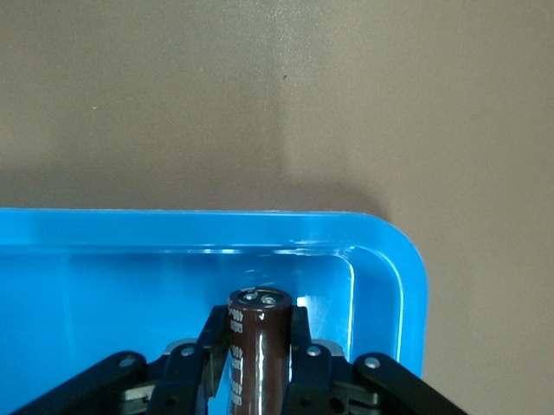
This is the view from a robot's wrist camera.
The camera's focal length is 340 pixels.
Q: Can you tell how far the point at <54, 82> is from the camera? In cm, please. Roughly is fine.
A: Approximately 15 cm
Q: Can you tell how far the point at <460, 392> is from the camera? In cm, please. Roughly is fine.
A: Approximately 18 cm
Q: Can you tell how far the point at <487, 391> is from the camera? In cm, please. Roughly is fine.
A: Approximately 19 cm
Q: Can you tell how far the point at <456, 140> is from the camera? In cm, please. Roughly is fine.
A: Approximately 17 cm
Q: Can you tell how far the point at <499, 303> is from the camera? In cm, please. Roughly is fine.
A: Approximately 18 cm
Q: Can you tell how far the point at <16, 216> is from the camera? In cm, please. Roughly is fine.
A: Approximately 12 cm
